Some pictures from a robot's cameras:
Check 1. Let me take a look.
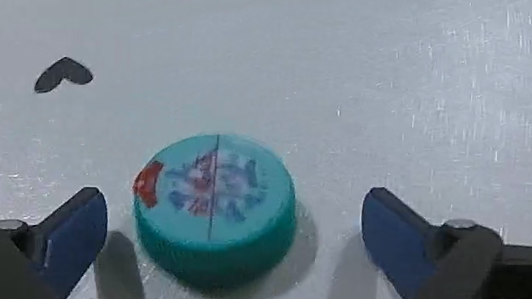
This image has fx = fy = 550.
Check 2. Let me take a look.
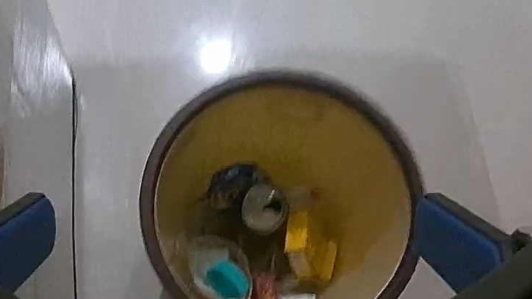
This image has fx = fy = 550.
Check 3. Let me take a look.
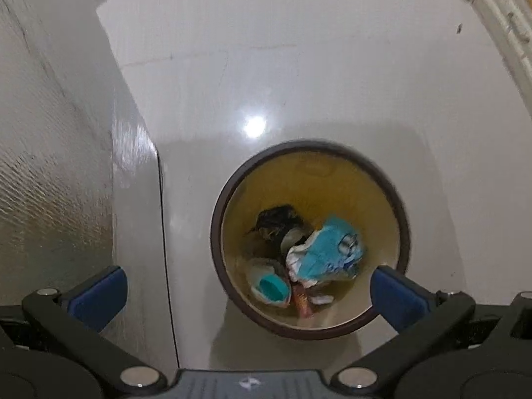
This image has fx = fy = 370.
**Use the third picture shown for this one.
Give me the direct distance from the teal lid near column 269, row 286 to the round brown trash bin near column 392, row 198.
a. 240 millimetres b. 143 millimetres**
a. 240 millimetres

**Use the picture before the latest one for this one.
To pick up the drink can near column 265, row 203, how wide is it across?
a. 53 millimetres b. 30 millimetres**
a. 53 millimetres

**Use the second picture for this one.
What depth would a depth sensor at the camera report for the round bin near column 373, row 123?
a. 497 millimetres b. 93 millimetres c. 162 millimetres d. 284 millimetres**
a. 497 millimetres

